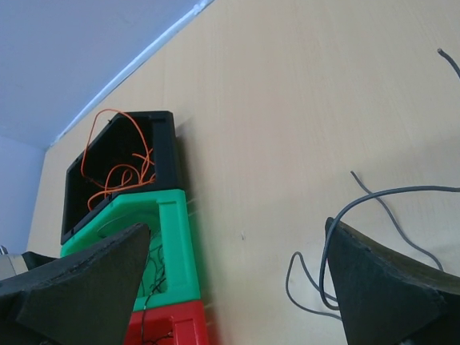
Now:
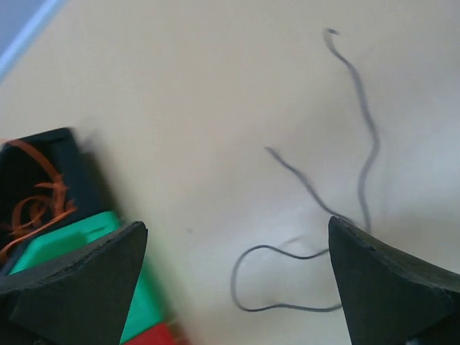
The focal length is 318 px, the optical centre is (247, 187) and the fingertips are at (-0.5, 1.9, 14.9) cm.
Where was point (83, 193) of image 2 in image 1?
[164, 170]
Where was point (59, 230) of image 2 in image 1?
[138, 194]
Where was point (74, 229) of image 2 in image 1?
[150, 196]
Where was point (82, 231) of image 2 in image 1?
[157, 200]
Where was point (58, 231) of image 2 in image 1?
[137, 195]
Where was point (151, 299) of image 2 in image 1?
[196, 277]
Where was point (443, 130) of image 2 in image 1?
out of view
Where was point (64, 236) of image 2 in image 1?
[140, 200]
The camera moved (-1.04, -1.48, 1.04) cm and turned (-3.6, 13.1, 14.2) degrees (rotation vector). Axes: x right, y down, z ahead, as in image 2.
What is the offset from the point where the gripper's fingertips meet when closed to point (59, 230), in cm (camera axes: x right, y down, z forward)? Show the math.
In image 1: (138, 194)
Lens distortion: small
Corrected for the turn = (138, 194) rotated by (3.6, -13.1, -14.2) degrees = (53, 213)
Shift in y = 213 - 230 = -17 px
Pixels from centre = 213 - 187 = 26 px
Depth = (focal length × move down - pixels from centre × move ahead) / shift = (318 × (-1.48) - 26 × 1.04) / (-17) = (-470.64 - 27.04) / (-17) = -497.68 / (-17) = 29.3 cm
Right of the camera ≈ -17.5 cm
Down from the camera ≈ 4.1 cm
Offset = (right, down, depth) - fingertips = (-17.5, 4.1, 29.3) - (-0.5, 1.9, 14.9) = (-17.0, 2.2, 14.4) cm
Between the fingers? no
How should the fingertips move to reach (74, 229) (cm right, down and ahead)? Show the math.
In image 1: (150, 196)
Lens distortion: small
Corrected for the turn = (150, 196) rotated by (3.6, -13.1, -14.2) degrees = (67, 212)
Shift in y = 212 - 229 = -17 px
Pixels from centre = 212 - 187 = 25 px
Depth = (focal length × move down - pixels from centre × move ahead) / shift = (318 × (-1.48) - 25 × 1.04) / (-17) = (-470.64 - 26) / (-17) = -496.64 / (-17) = 29.2 cm
Right of the camera = (x - centre x) × depth / focal length = (74 - 247) × 29.2 / 318 = -15.9 cm
Down from the camera = (y - centre y) × depth / focal length = (229 - 187) × 29.2 / 318 = 3.9 cm
Offset = (right, down, depth) - fingertips = (-15.9, 3.9, 29.2) - (-0.5, 1.9, 14.9) = (-15.4, 2.0, 14.3) cm
Between the fingers? no
